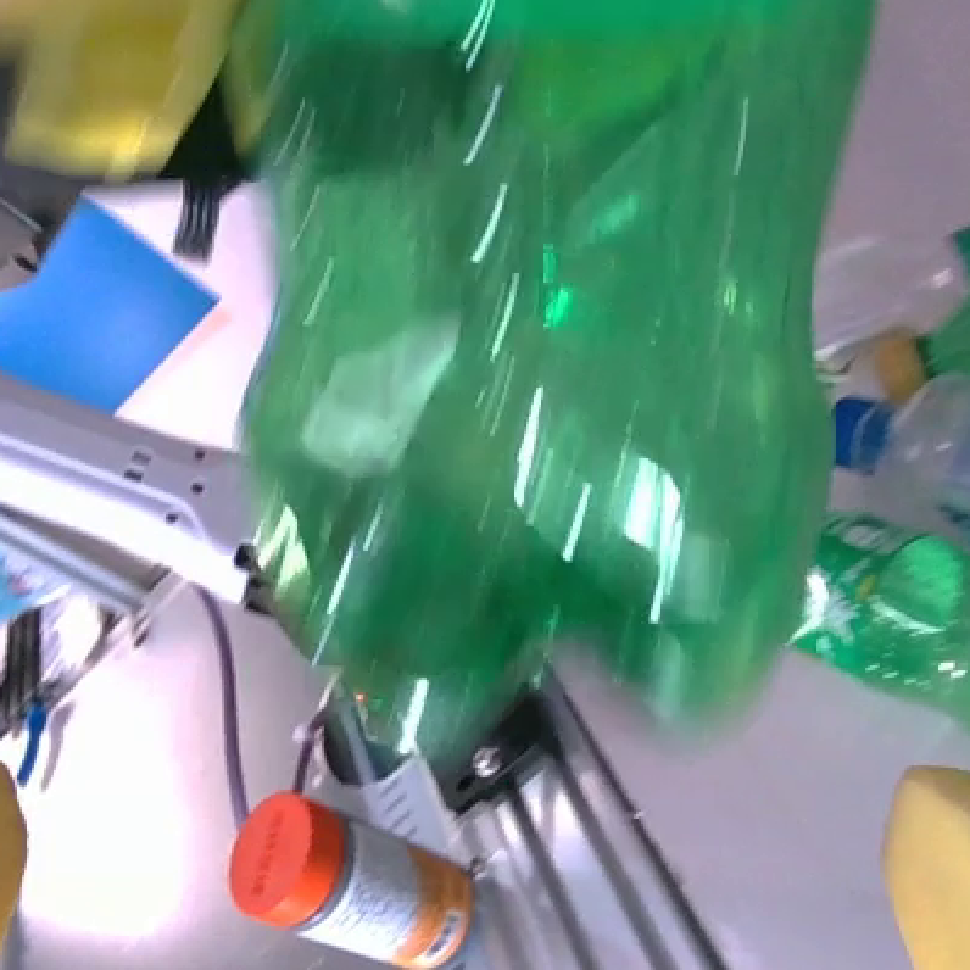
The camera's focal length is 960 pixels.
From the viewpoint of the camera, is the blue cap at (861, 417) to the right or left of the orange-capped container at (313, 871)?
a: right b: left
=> a: right
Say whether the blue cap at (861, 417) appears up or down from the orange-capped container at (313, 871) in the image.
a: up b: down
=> a: up
